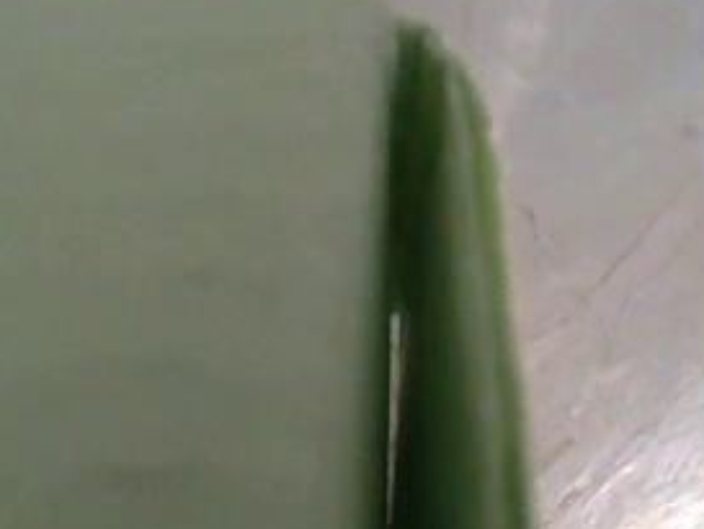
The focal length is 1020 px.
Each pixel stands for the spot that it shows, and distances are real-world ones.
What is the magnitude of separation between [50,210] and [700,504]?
0.371ft

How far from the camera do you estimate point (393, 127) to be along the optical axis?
102mm

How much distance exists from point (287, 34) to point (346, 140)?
0.039 ft

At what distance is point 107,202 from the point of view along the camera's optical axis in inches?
4.00

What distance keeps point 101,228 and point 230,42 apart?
0.024 m

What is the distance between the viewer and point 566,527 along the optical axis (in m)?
0.155

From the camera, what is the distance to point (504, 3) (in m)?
0.101

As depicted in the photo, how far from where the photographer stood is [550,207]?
117 mm

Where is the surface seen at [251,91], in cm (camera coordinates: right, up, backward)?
(-0.9, 1.6, -9.6)

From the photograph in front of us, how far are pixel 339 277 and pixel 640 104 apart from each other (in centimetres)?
3.7

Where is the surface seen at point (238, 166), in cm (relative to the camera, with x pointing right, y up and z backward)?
(-1.1, 0.9, -10.0)

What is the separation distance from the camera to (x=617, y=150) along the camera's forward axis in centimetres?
11.4

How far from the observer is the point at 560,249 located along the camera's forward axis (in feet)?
0.396

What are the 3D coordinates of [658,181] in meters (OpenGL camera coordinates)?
(0.035, 0.009, -0.118)

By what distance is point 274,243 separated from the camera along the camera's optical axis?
0.352ft

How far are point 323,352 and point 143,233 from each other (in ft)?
0.087

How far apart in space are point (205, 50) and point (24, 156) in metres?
0.020

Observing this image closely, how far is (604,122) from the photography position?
0.365 ft
